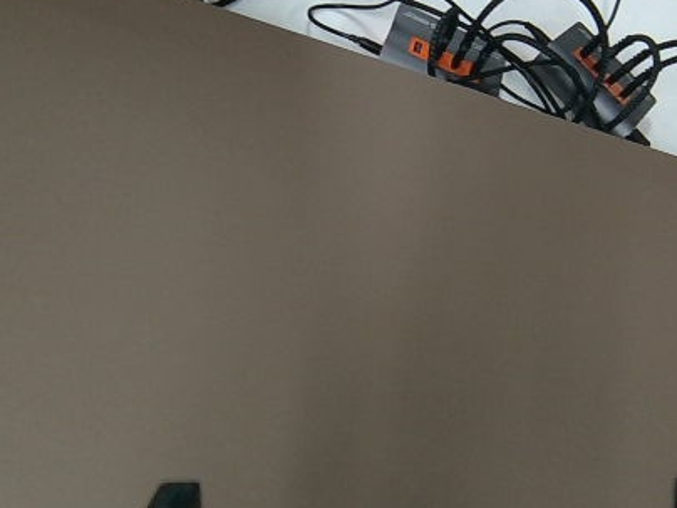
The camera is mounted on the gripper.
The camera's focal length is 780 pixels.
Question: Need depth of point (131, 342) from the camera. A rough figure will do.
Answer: approximately 42 cm

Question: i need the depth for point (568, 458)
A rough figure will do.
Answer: approximately 46 cm

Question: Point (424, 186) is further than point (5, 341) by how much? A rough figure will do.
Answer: approximately 9 cm

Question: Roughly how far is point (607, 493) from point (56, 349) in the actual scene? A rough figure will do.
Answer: approximately 32 cm

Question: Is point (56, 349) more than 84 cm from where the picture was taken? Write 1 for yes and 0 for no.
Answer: 0

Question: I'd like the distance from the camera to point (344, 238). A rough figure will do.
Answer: approximately 47 cm

